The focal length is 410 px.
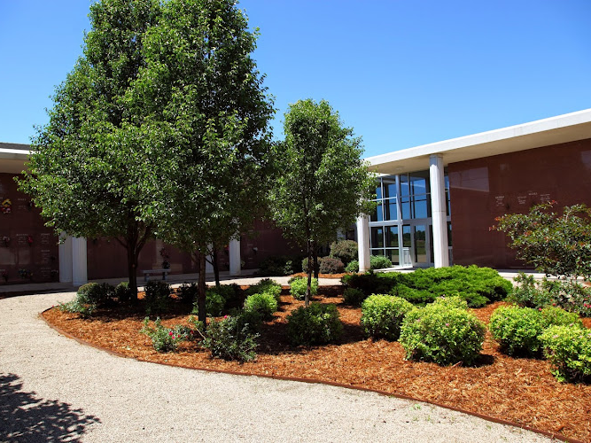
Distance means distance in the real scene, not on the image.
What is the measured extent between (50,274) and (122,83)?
1186cm

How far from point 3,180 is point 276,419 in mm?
18409

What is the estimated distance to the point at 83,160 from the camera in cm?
948

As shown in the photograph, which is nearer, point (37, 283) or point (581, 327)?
point (581, 327)

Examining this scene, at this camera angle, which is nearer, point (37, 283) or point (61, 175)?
point (61, 175)

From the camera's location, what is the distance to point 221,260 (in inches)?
916

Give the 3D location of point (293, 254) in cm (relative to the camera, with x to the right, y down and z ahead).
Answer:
(-11, 198, 2429)

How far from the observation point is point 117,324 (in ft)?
29.5

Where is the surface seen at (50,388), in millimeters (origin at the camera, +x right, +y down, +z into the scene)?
(-3042, 2070, 4969)

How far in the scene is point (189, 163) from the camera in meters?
6.34

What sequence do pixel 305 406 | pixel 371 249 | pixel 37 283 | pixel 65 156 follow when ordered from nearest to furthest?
pixel 305 406
pixel 65 156
pixel 37 283
pixel 371 249

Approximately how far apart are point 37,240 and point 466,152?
1912 centimetres

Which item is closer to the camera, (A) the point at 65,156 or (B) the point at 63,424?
(B) the point at 63,424

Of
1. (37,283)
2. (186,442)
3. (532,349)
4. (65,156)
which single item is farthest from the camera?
(37,283)

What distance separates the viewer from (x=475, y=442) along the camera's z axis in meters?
3.64

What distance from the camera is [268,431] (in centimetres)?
386

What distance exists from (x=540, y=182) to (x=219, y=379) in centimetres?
1687

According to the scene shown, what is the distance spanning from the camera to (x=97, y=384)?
16.7ft

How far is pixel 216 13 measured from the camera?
275 inches

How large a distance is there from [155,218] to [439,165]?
14.4 m

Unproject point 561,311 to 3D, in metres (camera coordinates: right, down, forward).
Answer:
(4.19, 1.42, 6.56)

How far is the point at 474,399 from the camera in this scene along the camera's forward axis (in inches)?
177

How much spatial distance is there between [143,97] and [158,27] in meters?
1.16
